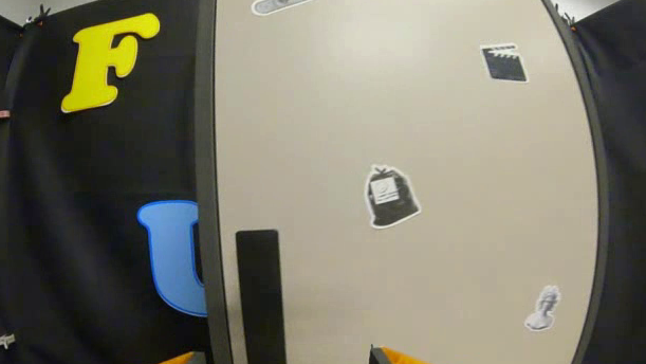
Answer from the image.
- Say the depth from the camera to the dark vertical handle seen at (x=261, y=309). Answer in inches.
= 9.8
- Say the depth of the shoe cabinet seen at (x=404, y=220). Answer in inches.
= 9.9
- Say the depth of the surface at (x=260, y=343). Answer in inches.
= 9.8
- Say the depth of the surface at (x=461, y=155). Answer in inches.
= 10.1
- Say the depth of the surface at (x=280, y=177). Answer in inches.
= 10.1
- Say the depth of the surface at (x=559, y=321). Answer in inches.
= 9.6
